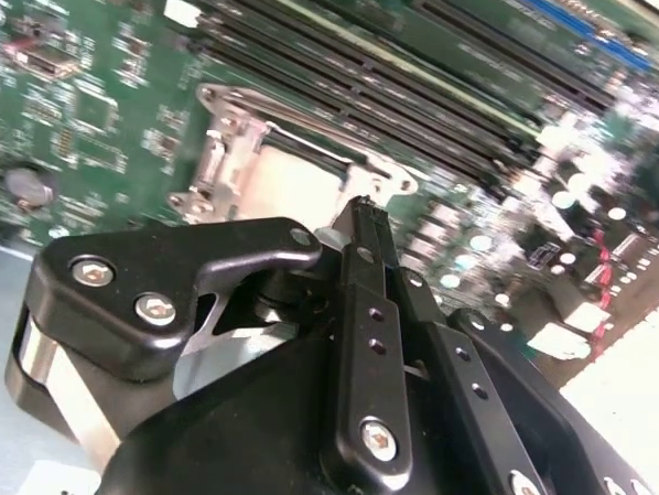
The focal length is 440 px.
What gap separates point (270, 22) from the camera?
16.3 cm

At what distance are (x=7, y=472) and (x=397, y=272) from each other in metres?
0.157

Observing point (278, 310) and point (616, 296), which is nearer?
point (278, 310)

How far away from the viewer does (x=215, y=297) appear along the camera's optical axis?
0.100 meters

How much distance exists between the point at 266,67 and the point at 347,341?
12.9 centimetres

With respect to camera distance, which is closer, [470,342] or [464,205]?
[470,342]

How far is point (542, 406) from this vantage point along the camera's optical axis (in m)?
0.097

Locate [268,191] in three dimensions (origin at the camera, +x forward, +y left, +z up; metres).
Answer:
(0.199, 0.028, 0.025)

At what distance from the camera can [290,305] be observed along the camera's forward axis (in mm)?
115

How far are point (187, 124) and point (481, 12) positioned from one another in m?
0.127

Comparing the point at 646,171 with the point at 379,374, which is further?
the point at 646,171

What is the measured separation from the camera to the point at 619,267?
204mm

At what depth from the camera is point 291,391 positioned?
75 mm

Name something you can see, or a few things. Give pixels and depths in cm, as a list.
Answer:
- cover [215, 153]: 19.2 cm

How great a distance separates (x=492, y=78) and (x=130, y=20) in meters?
0.145

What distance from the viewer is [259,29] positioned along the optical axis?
0.166 meters

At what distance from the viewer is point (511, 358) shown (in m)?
0.109

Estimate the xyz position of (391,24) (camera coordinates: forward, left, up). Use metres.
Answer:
(0.165, -0.024, 0.084)
